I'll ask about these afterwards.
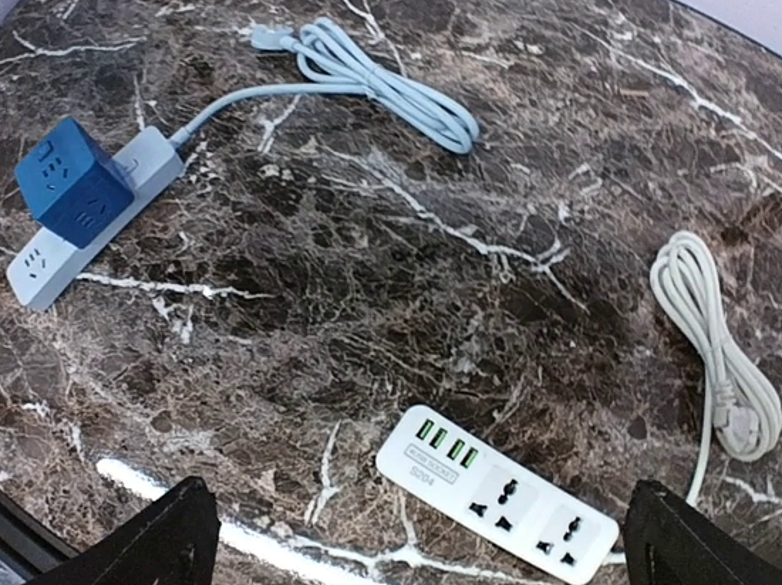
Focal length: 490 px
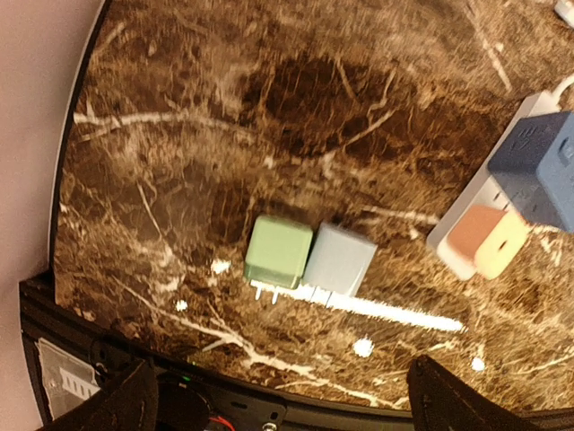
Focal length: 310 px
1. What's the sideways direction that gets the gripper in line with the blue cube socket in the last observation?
Right.
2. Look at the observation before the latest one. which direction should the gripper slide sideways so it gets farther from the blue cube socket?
Right.
